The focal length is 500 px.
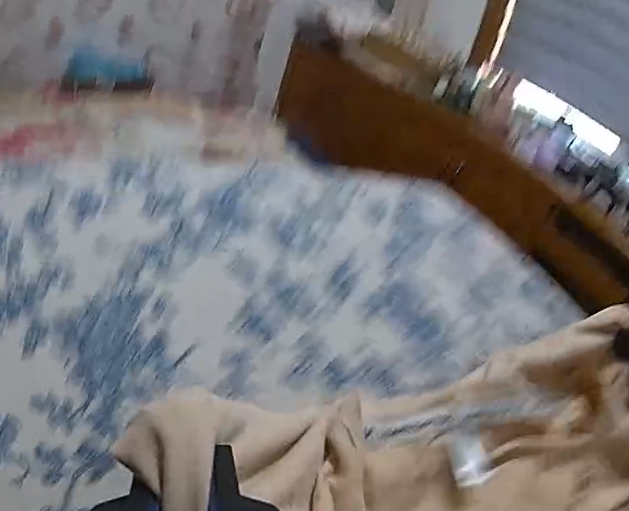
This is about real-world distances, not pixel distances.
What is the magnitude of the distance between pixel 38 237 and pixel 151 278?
84 millimetres

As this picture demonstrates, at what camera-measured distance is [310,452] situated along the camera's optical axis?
14.4cm

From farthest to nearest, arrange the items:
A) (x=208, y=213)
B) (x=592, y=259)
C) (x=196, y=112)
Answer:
(x=196, y=112)
(x=592, y=259)
(x=208, y=213)

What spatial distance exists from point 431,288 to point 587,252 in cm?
114.5

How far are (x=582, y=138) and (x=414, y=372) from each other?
1.80 meters

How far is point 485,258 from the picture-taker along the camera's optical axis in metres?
0.54

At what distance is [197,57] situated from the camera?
6.901ft

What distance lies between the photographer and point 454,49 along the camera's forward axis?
2048mm

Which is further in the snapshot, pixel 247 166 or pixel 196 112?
pixel 196 112

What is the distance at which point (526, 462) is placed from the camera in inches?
10.12

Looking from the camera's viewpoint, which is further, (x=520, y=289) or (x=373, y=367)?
(x=520, y=289)

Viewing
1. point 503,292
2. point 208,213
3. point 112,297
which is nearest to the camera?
point 112,297

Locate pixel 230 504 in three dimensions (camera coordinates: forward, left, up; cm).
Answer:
(8.7, 1.5, -4.8)

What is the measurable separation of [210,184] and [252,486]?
35.0 cm

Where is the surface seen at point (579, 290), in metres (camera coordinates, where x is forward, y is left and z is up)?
(1.369, -0.816, -0.072)

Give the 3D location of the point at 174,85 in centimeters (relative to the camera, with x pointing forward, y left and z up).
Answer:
(211.6, 58.9, 78.4)

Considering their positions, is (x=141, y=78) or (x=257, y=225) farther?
(x=141, y=78)

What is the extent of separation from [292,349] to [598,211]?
1471mm

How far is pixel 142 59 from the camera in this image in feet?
6.49

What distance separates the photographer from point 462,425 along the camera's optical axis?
25.3cm

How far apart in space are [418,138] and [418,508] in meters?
1.73

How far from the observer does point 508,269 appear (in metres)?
0.55

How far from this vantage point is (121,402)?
21.6 cm
